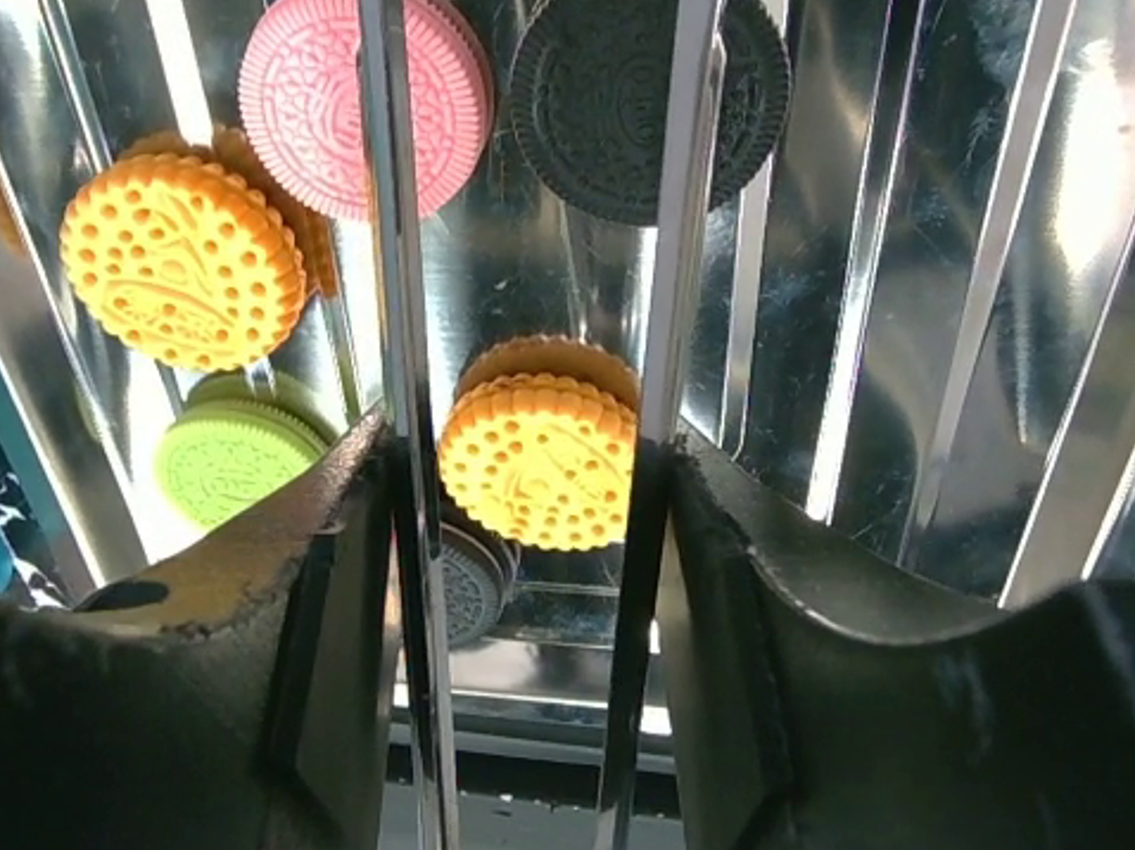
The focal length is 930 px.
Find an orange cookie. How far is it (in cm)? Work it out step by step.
Location: (186, 267)
Opposite edges: (99, 176), (270, 348)
Span in the image = sqrt((270 - 99)^2 + (348 - 176)^2) = 243 px
Physical span: about 4.6 cm
Depth = focal length * physical span / span in the image = 930 * 4.6 / 243 = 17.6 cm
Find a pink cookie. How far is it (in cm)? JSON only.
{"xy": [297, 89], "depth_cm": 16.4}
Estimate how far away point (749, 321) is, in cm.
18.6
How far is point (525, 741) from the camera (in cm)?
29.0
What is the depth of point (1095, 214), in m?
0.164
